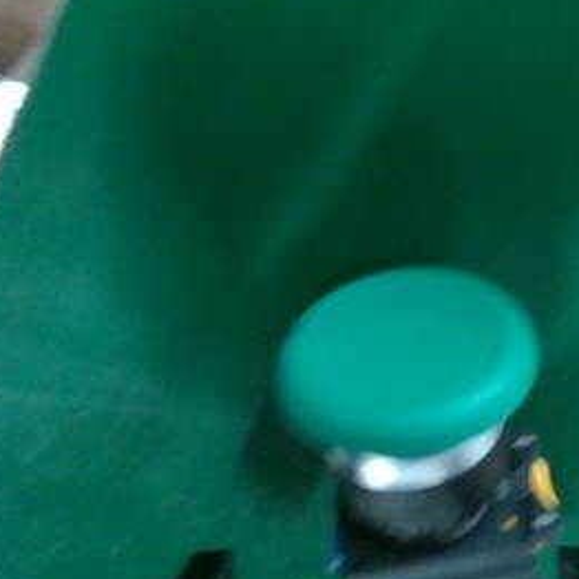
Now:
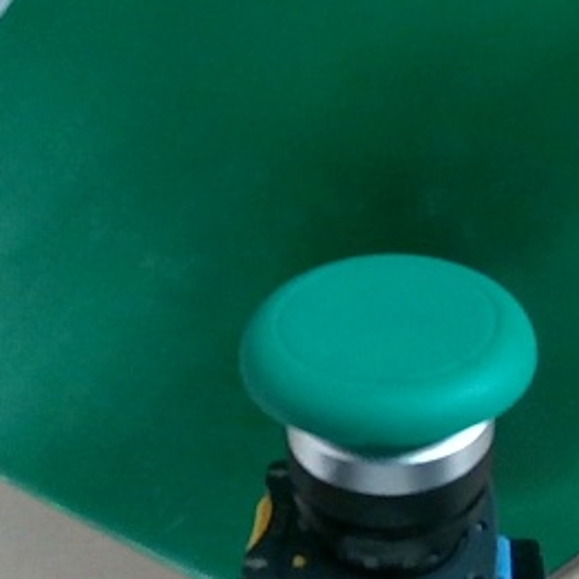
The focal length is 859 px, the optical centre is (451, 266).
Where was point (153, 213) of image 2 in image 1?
[108, 463]
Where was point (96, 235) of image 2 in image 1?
[66, 490]
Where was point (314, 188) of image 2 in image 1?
[241, 414]
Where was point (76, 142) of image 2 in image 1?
[24, 428]
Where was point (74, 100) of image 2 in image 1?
[11, 398]
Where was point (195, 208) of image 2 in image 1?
[143, 452]
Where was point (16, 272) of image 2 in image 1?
[8, 533]
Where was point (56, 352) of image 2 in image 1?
out of view
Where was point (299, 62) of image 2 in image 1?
[193, 325]
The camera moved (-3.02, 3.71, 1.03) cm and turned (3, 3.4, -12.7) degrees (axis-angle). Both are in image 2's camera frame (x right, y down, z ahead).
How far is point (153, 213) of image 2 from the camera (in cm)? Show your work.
Same point in image 1: (108, 463)
Lens distortion: small
Without the rotation = (108, 463) rotated by (-3, -3.4, 12.7) degrees = (2, 427)
Shift in y = 427 − 213 = 214 px
Pixels from centre = 427 − 266 = 161 px
Depth = (focal length × move down − pixels from centre × move ahead) ÷ shift = (859 × 3.71 − 161 × 1.03) ÷ 214 = (3186.89 − 165.83) ÷ 214 = 3021.06 ÷ 214 = 14.1 cm
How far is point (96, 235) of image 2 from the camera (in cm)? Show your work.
Same point in image 1: (66, 490)
Lens distortion: small
Without the rotation = (66, 490) rotated by (-3, -3.4, 12.7) degrees = (-49, 446)
Shift in y = 446 − 235 = 211 px
Pixels from centre = 446 − 266 = 180 px
Depth = (focal length × move down − pixels from centre × move ahead) ÷ shift = (859 × 3.71 − 180 × 1.03) ÷ 211 = (3186.89 − 185.4) ÷ 211 = 3001.49 ÷ 211 = 14.2 cm
